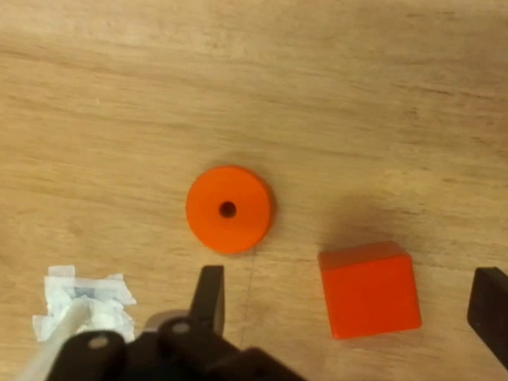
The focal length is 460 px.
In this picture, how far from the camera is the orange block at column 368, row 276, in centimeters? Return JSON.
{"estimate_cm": 16.8}
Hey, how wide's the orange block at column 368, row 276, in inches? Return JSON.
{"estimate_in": 1.3}
